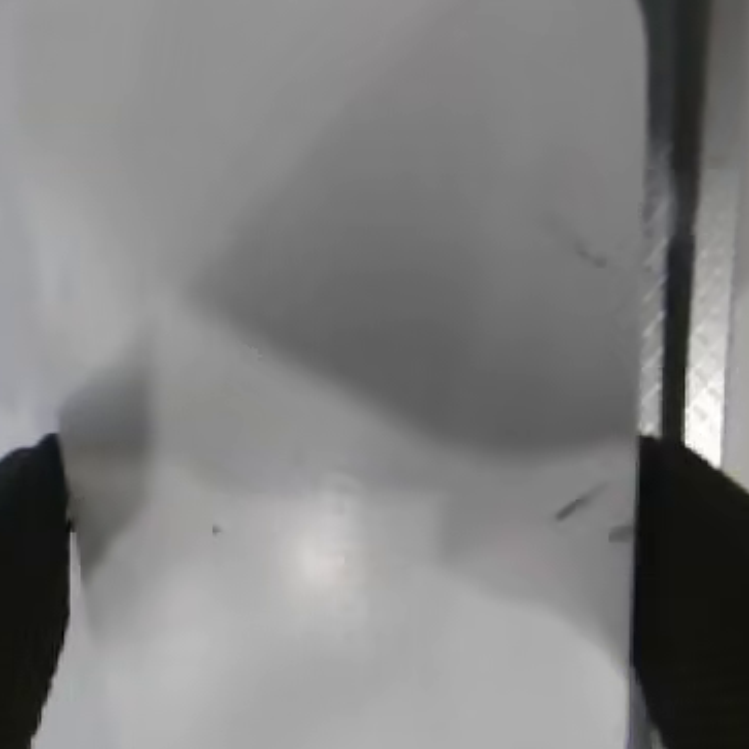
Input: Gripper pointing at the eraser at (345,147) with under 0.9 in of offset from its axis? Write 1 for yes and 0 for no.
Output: 0
